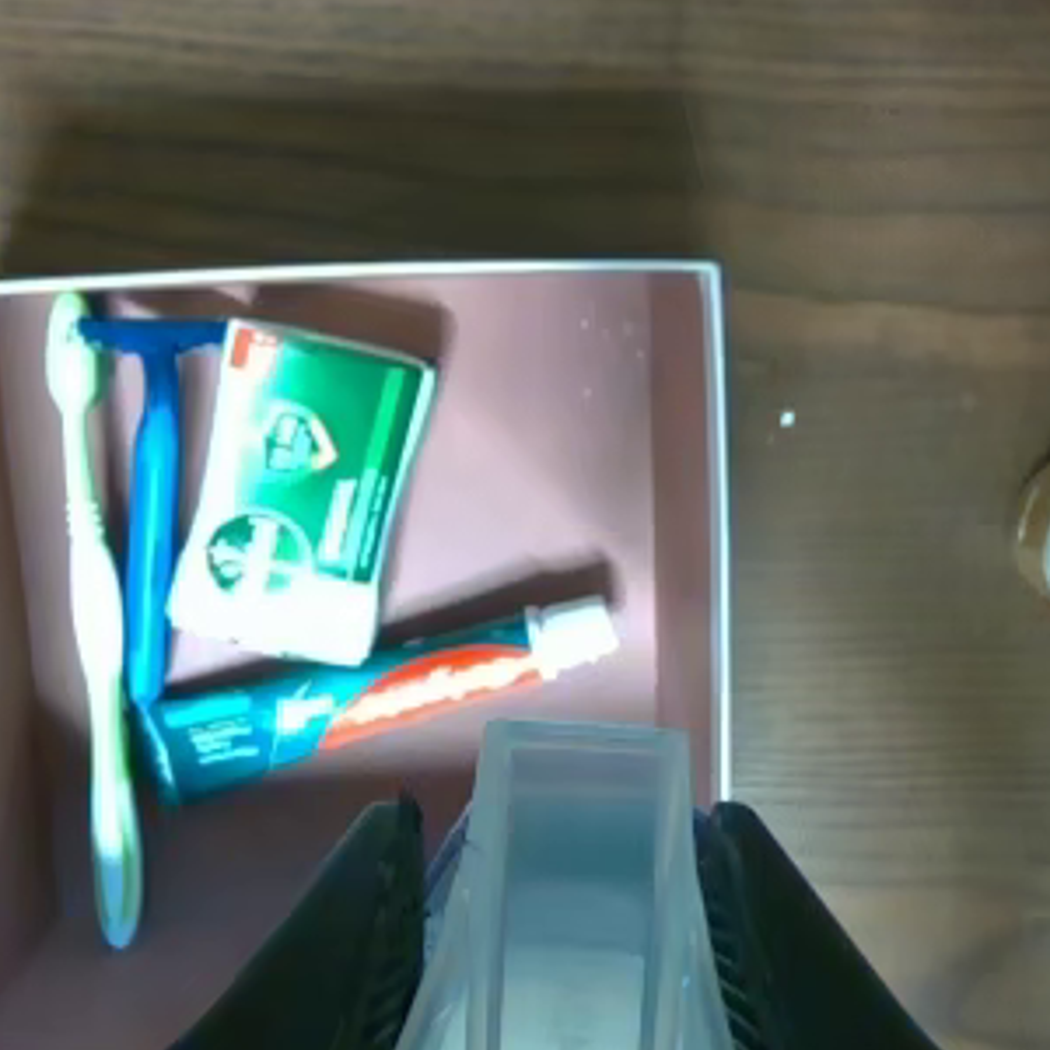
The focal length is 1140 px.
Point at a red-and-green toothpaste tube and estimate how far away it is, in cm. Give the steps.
Location: (225, 733)
Endpoints: (152, 756), (603, 606)
Span in the image = sqrt((603 - 152)**2 + (756 - 606)**2) = 475 px
Physical span ~ 14.1 cm
Depth = focal length * physical span / span in the image = 1140 * 14.1 / 475 = 33.8 cm
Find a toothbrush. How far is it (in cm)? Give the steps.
Location: (68, 358)
Endpoints: (67, 295), (124, 947)
Span in the image = sqrt((124 - 67)**2 + (947 - 295)**2) = 654 px
Physical span ~ 18.8 cm
Depth = focal length * physical span / span in the image = 1140 * 18.8 / 654 = 32.8 cm
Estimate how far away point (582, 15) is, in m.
0.317
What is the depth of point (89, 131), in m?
0.314
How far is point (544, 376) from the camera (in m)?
0.332
